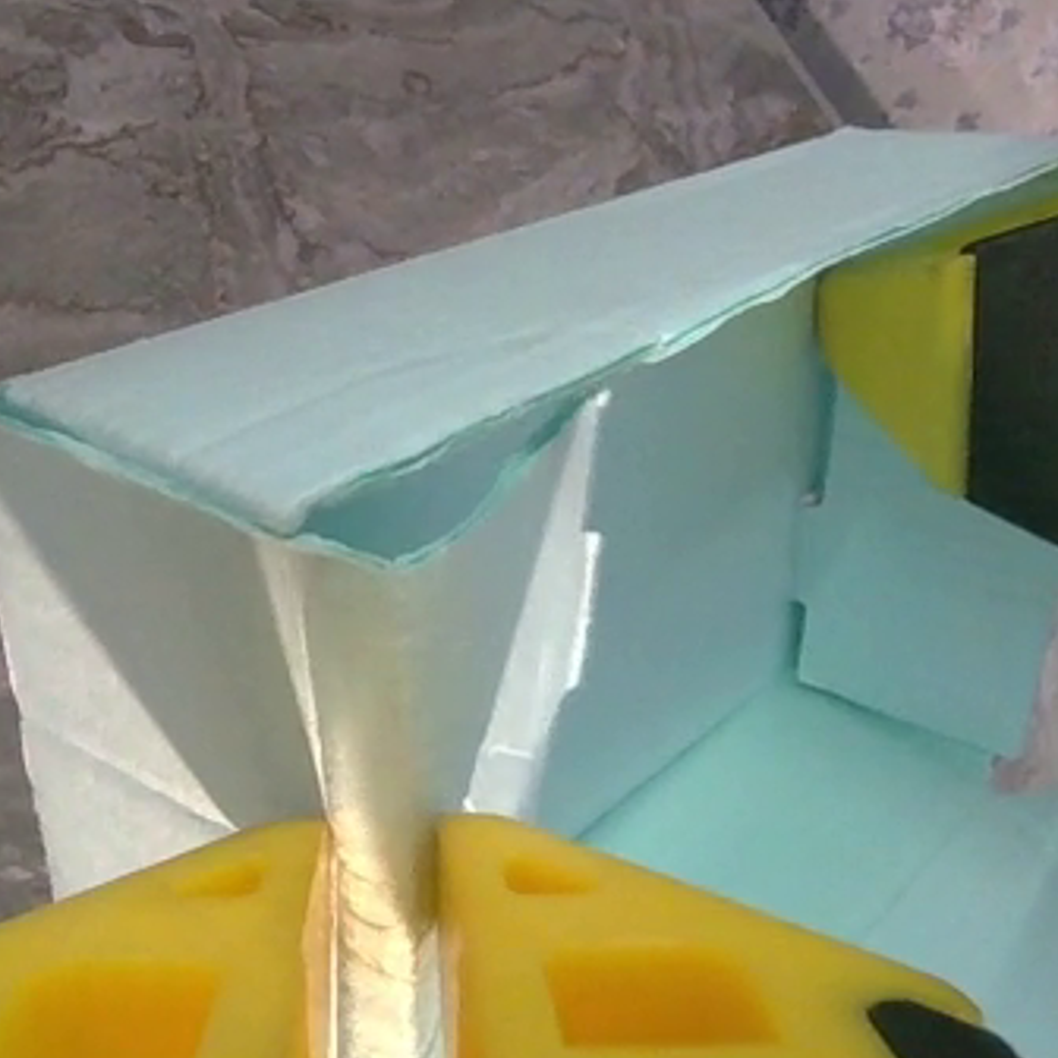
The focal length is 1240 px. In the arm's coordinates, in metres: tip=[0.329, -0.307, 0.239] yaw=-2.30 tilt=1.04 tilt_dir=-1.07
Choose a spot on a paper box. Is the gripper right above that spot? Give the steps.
Paper box: at (442, 388)
Spot straight below the gripper: (379, 885)
Gap right in the image ≈ -0.004 m
Gap up in the image ≈ 0.033 m
Image right, in the arm's axes = (cos(yaw), sin(yaw)) = (cos(-2.30), sin(-2.30)) = (-0.666, -0.746)
Image up, in the arm's axes = (-sin(yaw), cos(yaw)) = (0.746, -0.666)
Move = gap right × image right + gap up × image up = -0.004 × (-0.666, -0.746) + 0.033 × (0.746, -0.666) = (0.027, -0.019) m
Goal = tip + move = (0.329, -0.307) + (0.027, -0.019) = (0.356, -0.326) m
Distance to move = √(0.027² + (-0.019)²) = 0.033 m
Lined up (within 0.02 m)? 0.033 ≥ 0.02, so no
